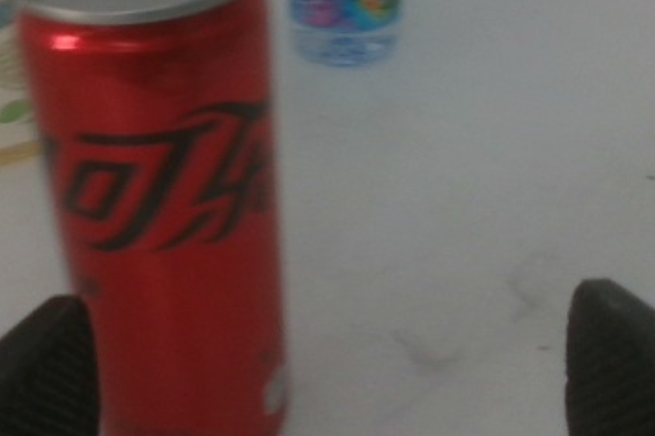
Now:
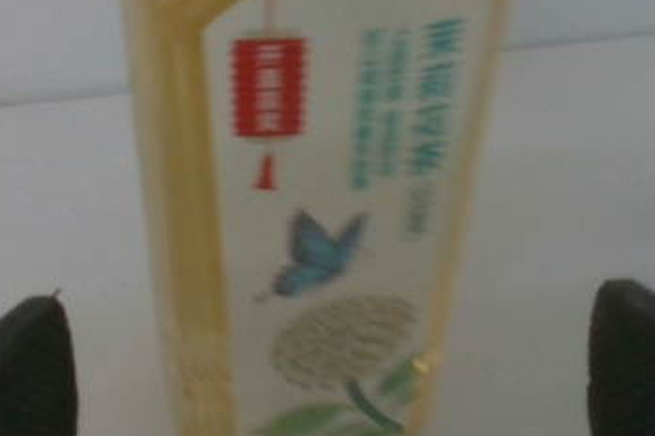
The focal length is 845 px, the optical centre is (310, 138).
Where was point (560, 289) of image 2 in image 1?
hidden
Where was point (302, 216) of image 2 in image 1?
out of view
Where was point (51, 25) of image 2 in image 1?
out of view
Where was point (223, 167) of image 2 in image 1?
out of view
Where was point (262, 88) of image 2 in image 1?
out of view
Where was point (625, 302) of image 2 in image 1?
on the gripper
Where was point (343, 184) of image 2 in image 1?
out of view
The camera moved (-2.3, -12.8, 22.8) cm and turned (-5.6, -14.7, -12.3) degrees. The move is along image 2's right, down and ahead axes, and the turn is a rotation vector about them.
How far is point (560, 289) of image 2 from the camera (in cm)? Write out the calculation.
In image 1: hidden, so can't triangulate
Estimated depth ≈ 23.9 cm
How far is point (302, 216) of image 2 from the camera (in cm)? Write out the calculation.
In image 1: out of view, so can't triangulate
Estimated depth ≈ 14.0 cm
